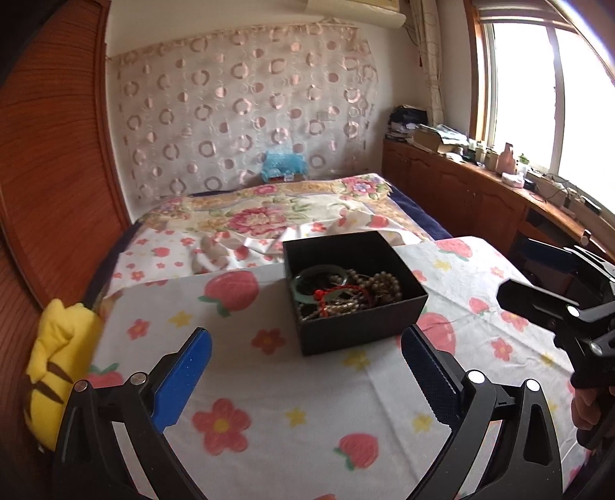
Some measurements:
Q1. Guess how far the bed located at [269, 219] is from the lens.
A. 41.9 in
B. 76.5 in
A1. A.

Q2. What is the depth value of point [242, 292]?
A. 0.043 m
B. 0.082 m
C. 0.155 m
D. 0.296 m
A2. D.

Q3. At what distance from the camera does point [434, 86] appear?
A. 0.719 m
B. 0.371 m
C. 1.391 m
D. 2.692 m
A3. C.

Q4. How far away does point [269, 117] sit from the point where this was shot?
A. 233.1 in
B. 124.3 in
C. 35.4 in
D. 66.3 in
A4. D.

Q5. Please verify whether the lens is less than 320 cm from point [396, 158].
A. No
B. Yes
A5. B.

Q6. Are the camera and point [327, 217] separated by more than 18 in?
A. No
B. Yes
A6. B.

